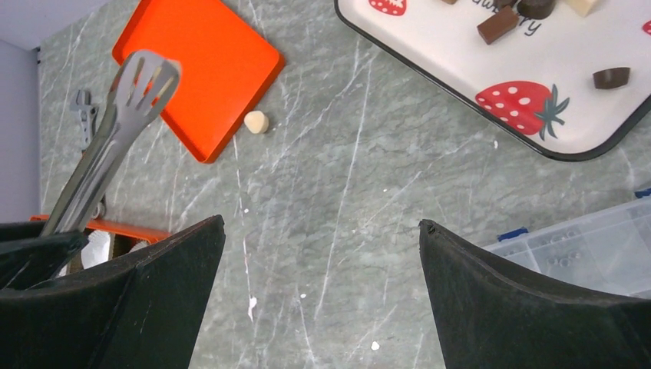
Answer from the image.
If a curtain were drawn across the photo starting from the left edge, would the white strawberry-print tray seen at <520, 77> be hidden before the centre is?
No
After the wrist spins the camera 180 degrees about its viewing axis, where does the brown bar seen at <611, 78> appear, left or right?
Left
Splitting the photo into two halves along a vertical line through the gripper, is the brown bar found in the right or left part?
Right
